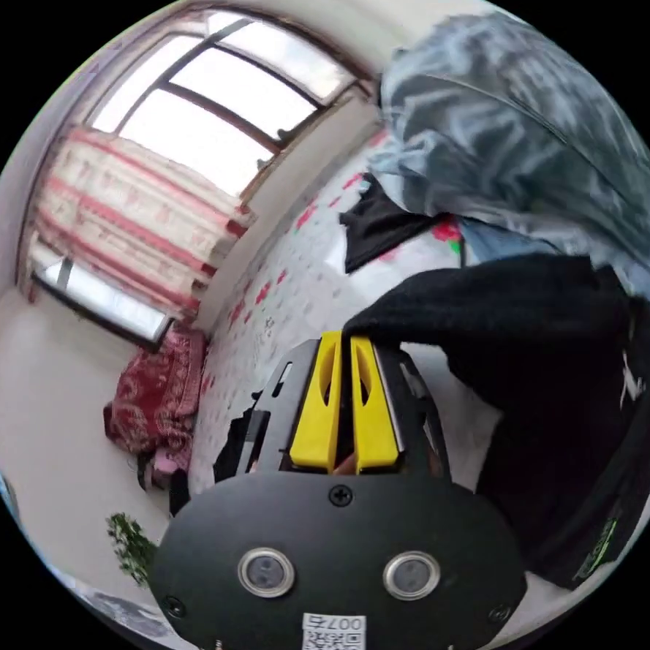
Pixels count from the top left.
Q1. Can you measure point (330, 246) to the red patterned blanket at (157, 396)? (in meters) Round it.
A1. 1.59

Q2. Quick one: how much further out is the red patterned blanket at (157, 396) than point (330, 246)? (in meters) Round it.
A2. 0.41

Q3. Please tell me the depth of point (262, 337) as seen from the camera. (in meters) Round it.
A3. 0.88

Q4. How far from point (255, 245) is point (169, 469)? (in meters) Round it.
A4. 1.89

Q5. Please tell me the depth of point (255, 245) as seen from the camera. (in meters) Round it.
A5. 1.73

